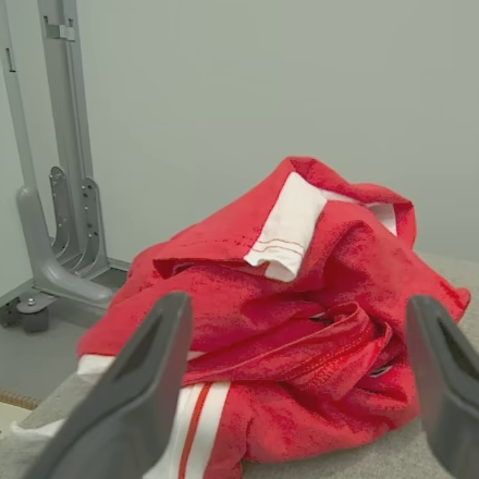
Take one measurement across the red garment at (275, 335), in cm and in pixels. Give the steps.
Actual span: about 13.3 cm
Edges: (202, 222), (347, 447)
Apparent span = sqrt((347 - 202)^2 + (447 - 222)^2) = 268 px
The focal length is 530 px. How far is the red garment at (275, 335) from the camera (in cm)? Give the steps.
Depth = focal length * actual span / apparent span = 530 * 13.3 / 268 = 26.3 cm
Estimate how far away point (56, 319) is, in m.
0.99
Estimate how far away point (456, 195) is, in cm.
75.9
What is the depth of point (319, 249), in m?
0.26
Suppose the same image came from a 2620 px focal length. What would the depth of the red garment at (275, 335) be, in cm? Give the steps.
Depth = focal length * actual span / apparent span = 2620 * 13.3 / 268 = 130.0 cm
